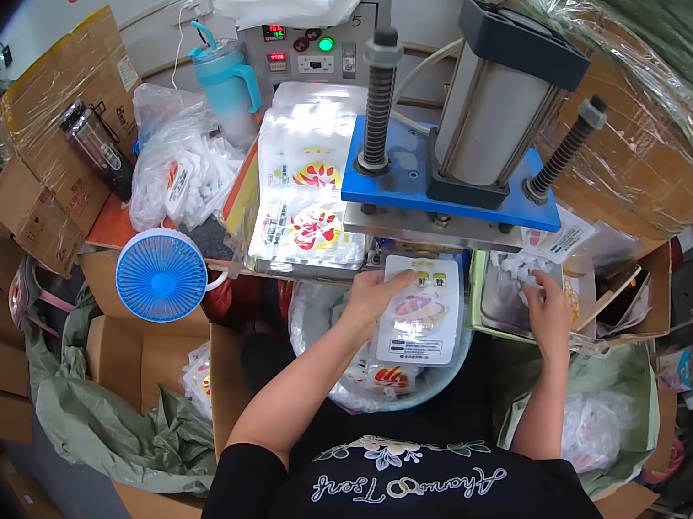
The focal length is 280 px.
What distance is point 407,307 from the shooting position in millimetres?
384

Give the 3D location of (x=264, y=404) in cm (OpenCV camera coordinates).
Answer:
(-10.1, 17.3, 29.4)

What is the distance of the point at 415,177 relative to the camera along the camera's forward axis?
0.26 m

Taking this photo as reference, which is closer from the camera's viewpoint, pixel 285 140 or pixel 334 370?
pixel 334 370

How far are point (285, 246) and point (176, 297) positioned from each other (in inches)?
8.62

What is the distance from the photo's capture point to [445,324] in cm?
37.8

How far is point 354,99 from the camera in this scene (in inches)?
18.74

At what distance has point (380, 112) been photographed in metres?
0.20

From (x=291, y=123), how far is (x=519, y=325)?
56.9 centimetres

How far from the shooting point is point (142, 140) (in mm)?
515

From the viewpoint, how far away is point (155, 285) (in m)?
0.38

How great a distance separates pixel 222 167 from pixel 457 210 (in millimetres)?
483

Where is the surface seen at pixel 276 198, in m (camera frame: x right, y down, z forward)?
(-0.125, -0.108, 0.483)

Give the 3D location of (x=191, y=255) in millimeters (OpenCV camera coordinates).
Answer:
(-269, -6, 431)

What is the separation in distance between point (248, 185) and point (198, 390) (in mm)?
705

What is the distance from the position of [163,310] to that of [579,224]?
0.70 metres

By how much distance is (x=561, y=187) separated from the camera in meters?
0.31

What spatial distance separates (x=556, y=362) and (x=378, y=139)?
1.210 ft

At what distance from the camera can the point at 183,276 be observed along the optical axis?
426 mm

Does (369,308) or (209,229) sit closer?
(369,308)
